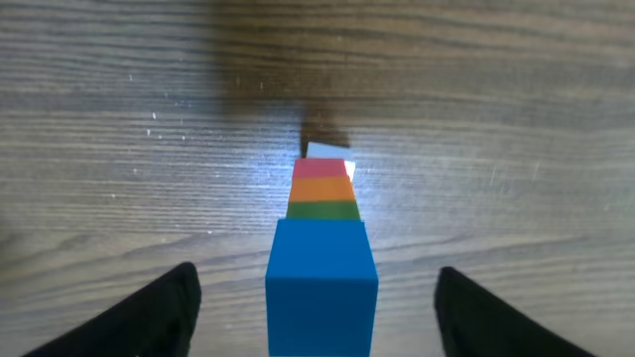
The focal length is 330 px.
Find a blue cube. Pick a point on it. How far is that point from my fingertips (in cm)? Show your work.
Where the fingertips would meet: at (317, 281), depth: about 9.9 cm
Blue cube: at (320, 282), depth: about 8.6 cm
Ahead = object depth - fingertip depth = 8.6 - 9.9 = -1.3 cm
Right of the fingertips: about 0.1 cm
Down from the fingertips: about -0.4 cm
Straight-line distance = sqrt(ahead^2 + right^2 + down^2) = sqrt((-1.3)^2 + 0.1^2 + (-0.4)^2) = 1.4 cm
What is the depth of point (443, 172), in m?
0.201
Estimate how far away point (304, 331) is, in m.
0.091
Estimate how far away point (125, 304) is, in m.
0.074
